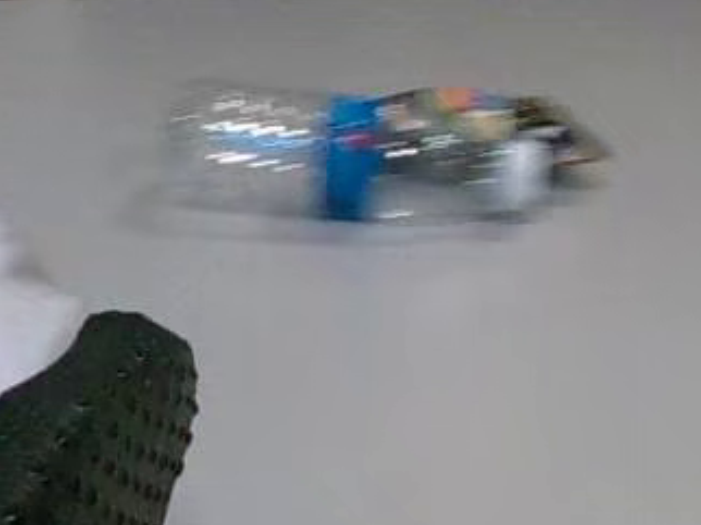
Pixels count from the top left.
The Euclidean distance from the surface at <48, 255> to the bottle at pixel <364, 157> measures 0.12 m.
Seen from the camera, the bottle at pixel <364, 157> lies at a depth of 0.34 m.
From the lens, the surface at <340, 127> is about 0.34 m away.
In the real scene, the surface at <92, 199> and the surface at <251, 238> are separated by 0.07 m, point to point.
